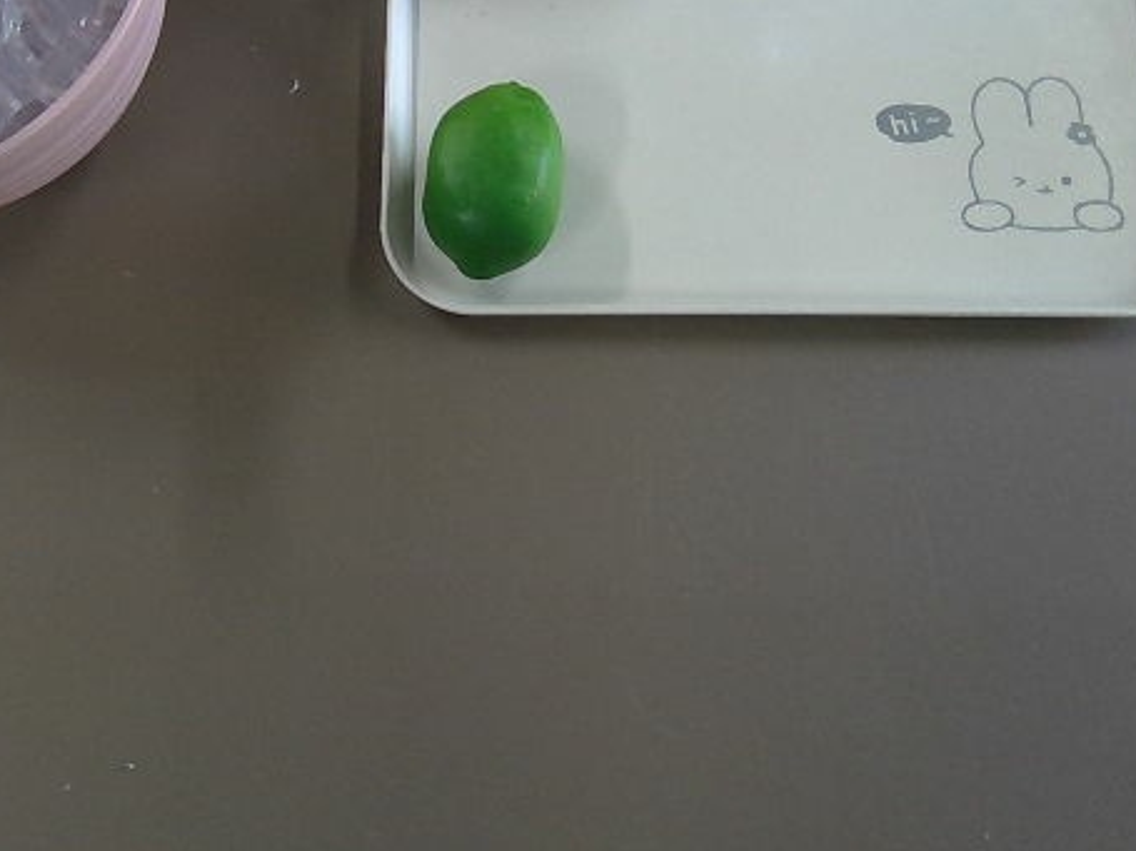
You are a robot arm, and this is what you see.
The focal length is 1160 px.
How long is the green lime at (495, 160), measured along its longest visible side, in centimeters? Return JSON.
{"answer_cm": 6.7}
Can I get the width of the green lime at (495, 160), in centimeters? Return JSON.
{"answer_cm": 4.7}
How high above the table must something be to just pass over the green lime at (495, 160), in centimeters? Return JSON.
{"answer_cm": 4.8}
